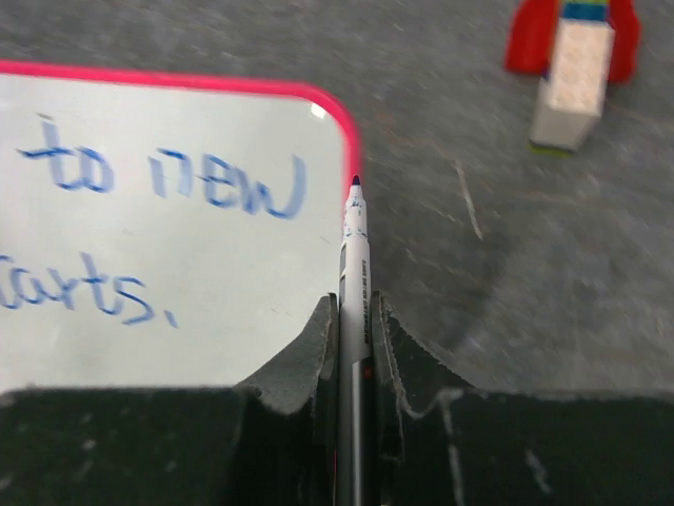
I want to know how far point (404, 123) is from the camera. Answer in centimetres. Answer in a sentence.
Relative to the camera, point (404, 123) sits at a depth of 39.1 centimetres.

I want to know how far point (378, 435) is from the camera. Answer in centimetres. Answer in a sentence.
Relative to the camera, point (378, 435) sits at a depth of 9.4 centimetres.

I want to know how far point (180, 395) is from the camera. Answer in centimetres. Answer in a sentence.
Relative to the camera, point (180, 395) sits at a depth of 3.5 centimetres.

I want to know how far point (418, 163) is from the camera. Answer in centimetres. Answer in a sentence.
Relative to the camera, point (418, 163) sits at a depth of 38.2 centimetres.

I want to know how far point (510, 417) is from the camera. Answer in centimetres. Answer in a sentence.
Relative to the camera, point (510, 417) sits at a depth of 3.2 centimetres.

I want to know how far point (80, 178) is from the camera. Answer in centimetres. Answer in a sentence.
Relative to the camera, point (80, 178) sits at a depth of 25.0 centimetres.

